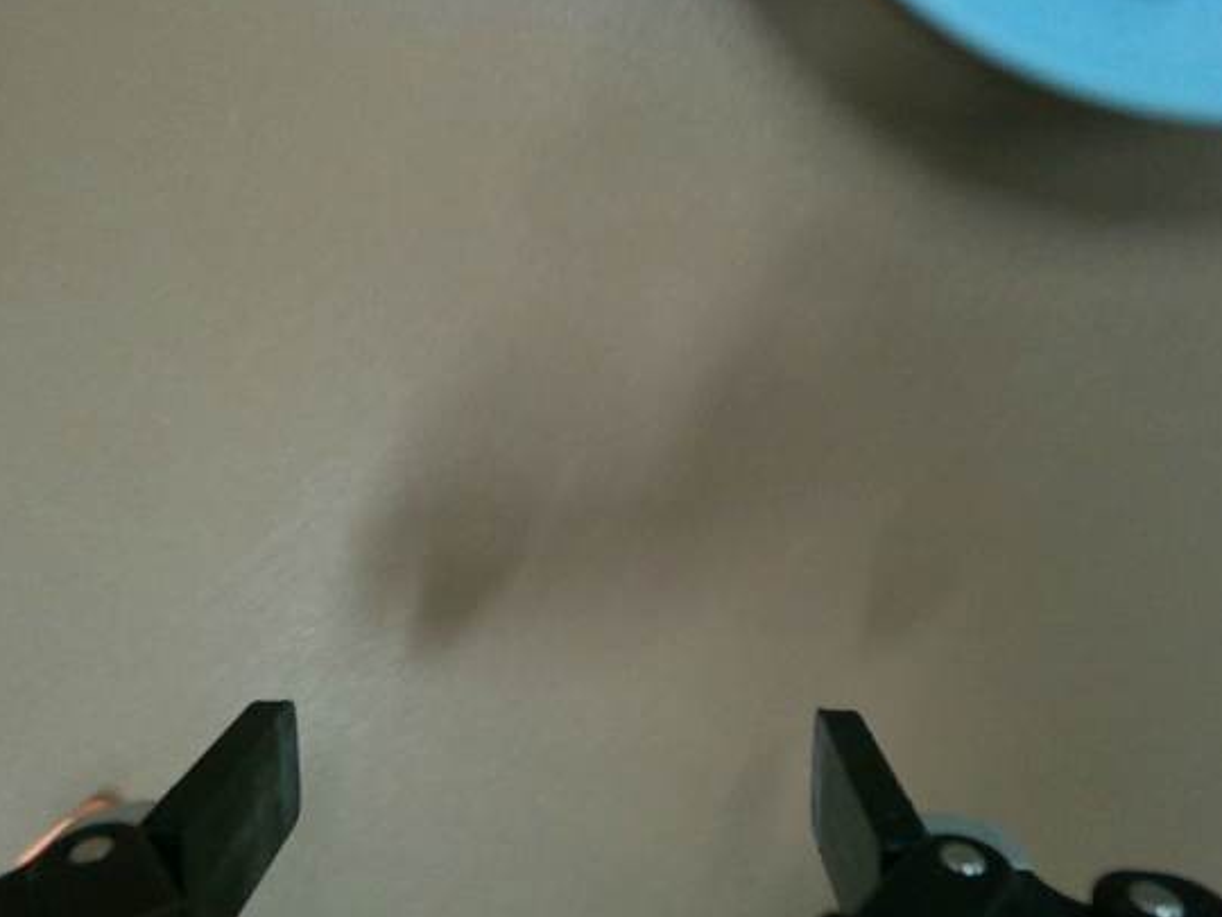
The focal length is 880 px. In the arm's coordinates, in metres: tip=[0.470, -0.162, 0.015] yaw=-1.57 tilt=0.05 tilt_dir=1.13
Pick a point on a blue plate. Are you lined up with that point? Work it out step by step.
Blue plate: at (967, 3)
Where the gripper would land: (568, 704)
Error right in the image ≈ 0.076 m
Error up in the image ≈ 0.135 m
Image right, in the arm's axes = (cos(yaw), sin(yaw)) = (cos(-1.57), sin(-1.57)) = (0.001, -1.000)
Image up, in the arm's axes = (-sin(yaw), cos(yaw)) = (1.000, 0.001)
Move = error right × image right + error up × image up = 0.076 × (0.001, -1.000) + 0.135 × (1.000, 0.001) = (0.135, -0.076) m
Target = tip + move = (0.470, -0.162) + (0.135, -0.076) = (0.605, -0.238) m
Distance to move = √(0.135² + (-0.076)²) = 0.155 m
Lined up (within 0.02 m)? 0.155 ≥ 0.02, so no
